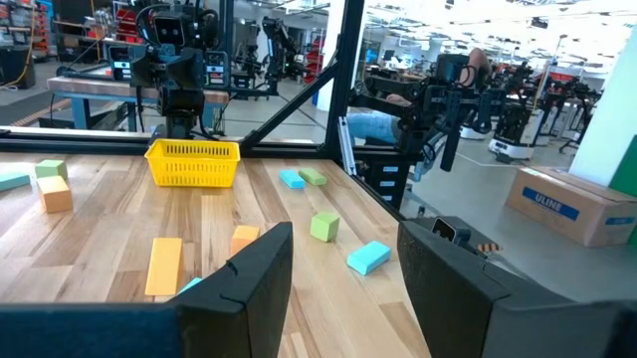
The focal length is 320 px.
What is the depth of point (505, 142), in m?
4.26
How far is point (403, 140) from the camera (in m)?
0.91
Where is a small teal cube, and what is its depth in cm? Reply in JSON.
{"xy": [368, 258], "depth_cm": 41.1}
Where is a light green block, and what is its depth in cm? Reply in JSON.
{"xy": [323, 229], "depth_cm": 45.7}
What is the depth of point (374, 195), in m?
0.65
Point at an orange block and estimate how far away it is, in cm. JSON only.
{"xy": [56, 198], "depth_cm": 43.4}
